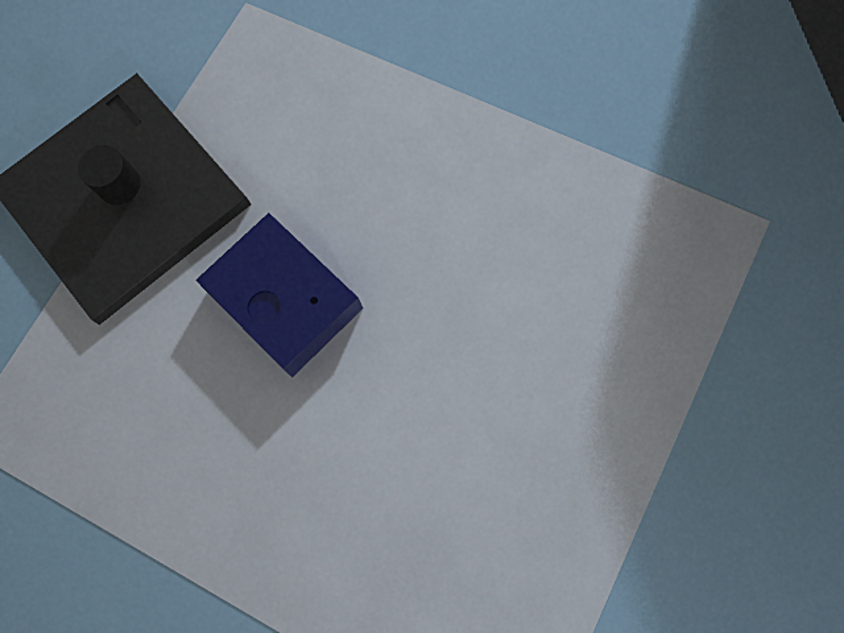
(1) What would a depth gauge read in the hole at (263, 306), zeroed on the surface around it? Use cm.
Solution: 0.4 centimeters
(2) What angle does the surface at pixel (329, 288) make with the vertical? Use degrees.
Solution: 90 deg
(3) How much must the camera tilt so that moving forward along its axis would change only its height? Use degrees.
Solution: 17 deg
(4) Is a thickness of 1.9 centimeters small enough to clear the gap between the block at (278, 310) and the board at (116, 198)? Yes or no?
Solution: yes
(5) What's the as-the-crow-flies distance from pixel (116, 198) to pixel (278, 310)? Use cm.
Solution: 15.8 centimeters
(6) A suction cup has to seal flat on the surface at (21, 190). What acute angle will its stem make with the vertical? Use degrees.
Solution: 0 deg
